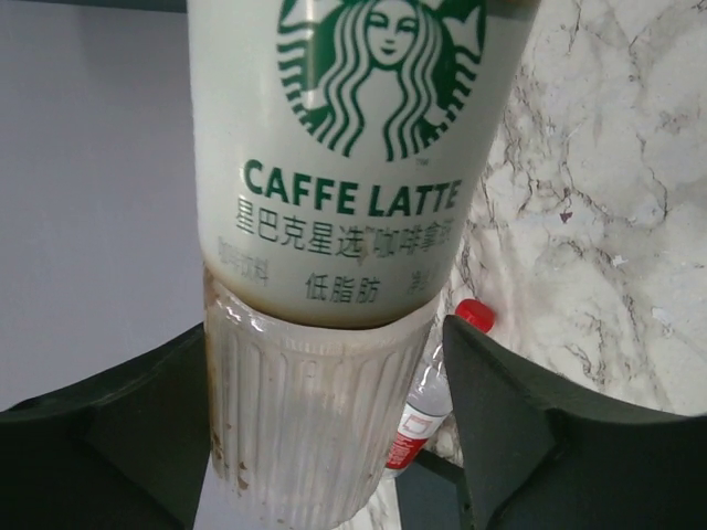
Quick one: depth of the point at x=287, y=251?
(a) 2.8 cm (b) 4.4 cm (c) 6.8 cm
c
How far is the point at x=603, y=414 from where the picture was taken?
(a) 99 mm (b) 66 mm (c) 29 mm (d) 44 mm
b
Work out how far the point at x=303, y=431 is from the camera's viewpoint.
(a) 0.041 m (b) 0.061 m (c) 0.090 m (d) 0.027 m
c
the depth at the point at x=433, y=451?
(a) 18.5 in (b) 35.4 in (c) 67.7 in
a
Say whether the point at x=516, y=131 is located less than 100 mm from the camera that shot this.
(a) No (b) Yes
a
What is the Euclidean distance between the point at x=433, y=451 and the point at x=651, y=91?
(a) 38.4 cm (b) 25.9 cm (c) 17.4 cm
a
